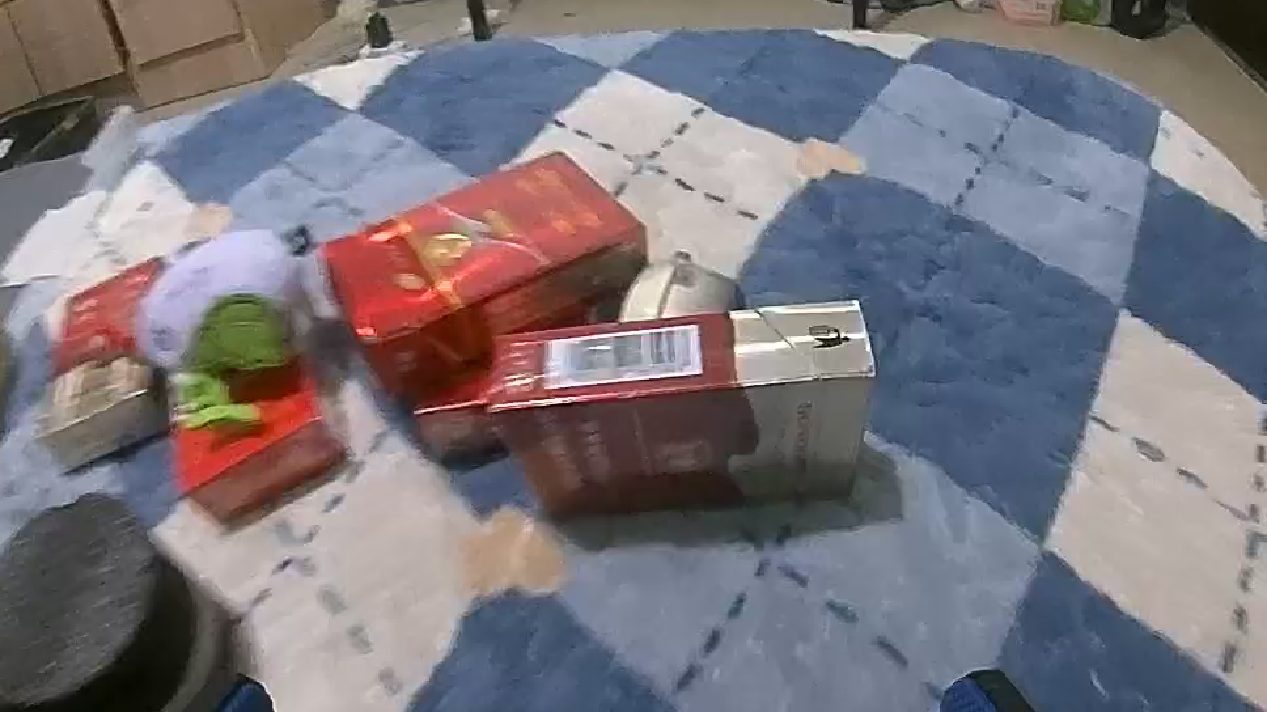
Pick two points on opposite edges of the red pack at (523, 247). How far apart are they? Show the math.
Physical span ≈ 9.6 cm
Edge pixels: (354, 331), (616, 201)
Span in the image = sqrt((616 - 354)^2 + (331 - 201)^2) = 292 px
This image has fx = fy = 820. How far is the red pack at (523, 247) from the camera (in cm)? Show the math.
Distance from the camera = focal length * physical span / span in the image = 820 * 9.6 / 292 = 27.0 cm
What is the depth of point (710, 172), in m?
0.337
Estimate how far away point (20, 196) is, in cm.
48.4
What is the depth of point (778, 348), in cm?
19.7
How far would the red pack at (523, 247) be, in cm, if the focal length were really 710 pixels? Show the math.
Distance from the camera = focal length * physical span / span in the image = 710 * 9.6 / 292 = 23.3 cm
